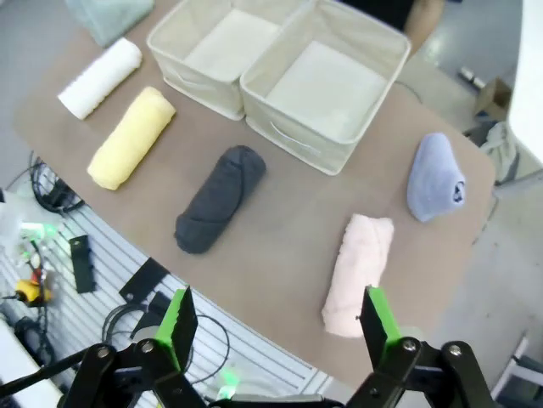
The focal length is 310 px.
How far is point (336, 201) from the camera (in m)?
0.580
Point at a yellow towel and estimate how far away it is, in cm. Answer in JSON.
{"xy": [148, 115], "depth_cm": 54.7}
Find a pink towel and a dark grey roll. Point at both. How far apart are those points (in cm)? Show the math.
Pink towel: at (361, 263), depth ≈ 49.4 cm
Dark grey roll: at (240, 167), depth ≈ 51.7 cm
Difference across the image ≈ 25.6 cm
Depth difference = 51.7 - 49.4 = 2.3 cm
Distance = √(difference across the image² + depth difference²) = √(25.6² + 2.3²) = 25.7 cm
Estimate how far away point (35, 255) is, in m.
0.671
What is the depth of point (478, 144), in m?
1.133
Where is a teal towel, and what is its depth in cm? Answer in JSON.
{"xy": [108, 19], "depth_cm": 58.4}
